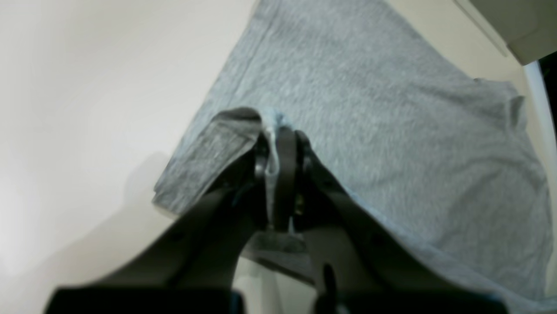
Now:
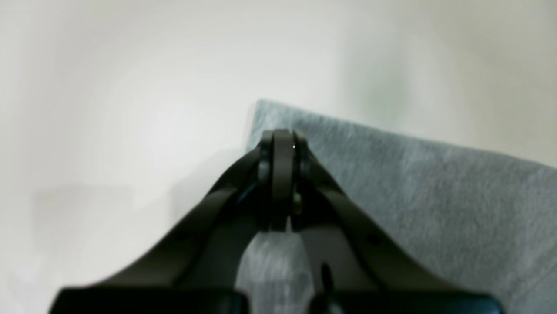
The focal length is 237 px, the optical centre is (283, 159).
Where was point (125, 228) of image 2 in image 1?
[53, 13]
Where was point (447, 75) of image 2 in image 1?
[336, 33]
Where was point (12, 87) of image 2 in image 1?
out of view
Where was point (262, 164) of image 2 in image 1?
on the gripper
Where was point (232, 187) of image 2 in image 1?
on the gripper
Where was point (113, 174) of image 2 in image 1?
out of view
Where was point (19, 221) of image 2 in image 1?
out of view
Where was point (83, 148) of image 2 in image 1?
out of view
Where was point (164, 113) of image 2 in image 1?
out of view
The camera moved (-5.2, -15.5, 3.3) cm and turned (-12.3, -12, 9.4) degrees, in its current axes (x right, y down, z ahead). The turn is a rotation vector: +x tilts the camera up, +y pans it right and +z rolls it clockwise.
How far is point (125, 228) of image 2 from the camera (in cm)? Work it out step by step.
Same point in image 1: (53, 13)
Lens distortion: too large to triangulate
Depth ≈ 13.9 cm
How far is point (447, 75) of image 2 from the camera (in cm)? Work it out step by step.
Same point in image 1: (336, 33)
Lens distortion: small
With the camera's turn undone = (336, 33) rotated by (12.3, 12, -9.4) degrees = (373, -69)
Disparity in y = -69 - 75 = -144 px
Pixels from centre = -69 - 159 = -228 px
Depth = (focal length · move down - pixels from centre · move ahead) / disparity = (237 · (-15.5) - (-228) · 3.3) / (-144) = (-3673.5 - (-752.4)) / (-144) = -2921.1 / (-144) = 20.3 cm
